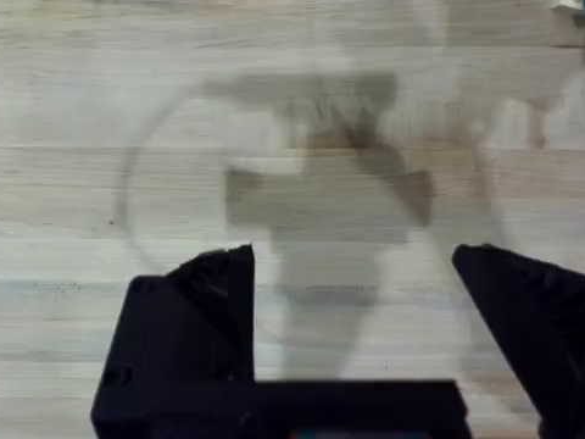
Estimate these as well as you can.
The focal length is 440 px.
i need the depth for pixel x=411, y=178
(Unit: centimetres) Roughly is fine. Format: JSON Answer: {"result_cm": 44}
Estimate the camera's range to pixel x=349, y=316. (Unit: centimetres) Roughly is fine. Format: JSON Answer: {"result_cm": 46}
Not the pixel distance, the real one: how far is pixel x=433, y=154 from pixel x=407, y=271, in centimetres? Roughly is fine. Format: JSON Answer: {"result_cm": 12}
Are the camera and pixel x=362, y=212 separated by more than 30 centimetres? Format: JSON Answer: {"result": true}
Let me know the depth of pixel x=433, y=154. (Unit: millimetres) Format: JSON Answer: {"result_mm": 435}
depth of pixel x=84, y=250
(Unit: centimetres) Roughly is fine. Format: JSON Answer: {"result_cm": 44}
